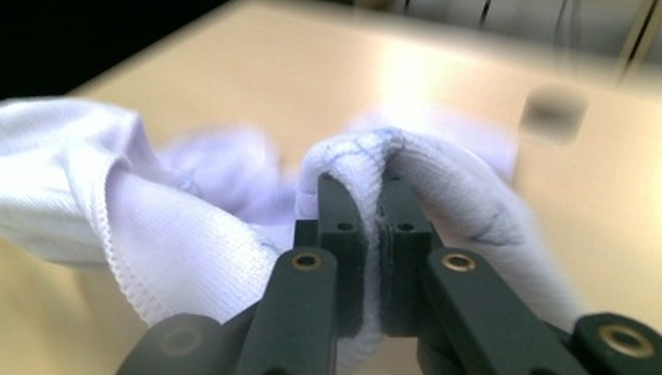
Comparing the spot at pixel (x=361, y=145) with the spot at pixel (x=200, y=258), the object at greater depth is the spot at pixel (x=200, y=258).
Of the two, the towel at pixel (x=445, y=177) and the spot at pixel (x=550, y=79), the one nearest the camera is the towel at pixel (x=445, y=177).
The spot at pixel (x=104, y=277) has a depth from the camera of three hundred twenty-three millimetres.
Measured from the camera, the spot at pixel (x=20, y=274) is three hundred forty-three millimetres away.
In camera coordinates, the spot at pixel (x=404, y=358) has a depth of two hundred forty-one millimetres.
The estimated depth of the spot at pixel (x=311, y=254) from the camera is seventy-four millimetres.
